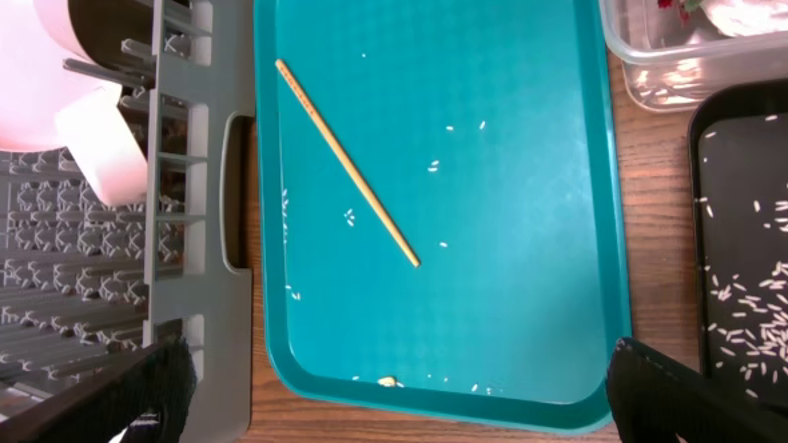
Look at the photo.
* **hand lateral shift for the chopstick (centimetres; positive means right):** -9.8
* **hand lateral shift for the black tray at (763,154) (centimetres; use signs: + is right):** +21.1
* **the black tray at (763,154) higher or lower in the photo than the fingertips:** higher
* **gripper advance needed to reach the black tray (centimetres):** 16.8
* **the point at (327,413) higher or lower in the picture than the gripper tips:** lower
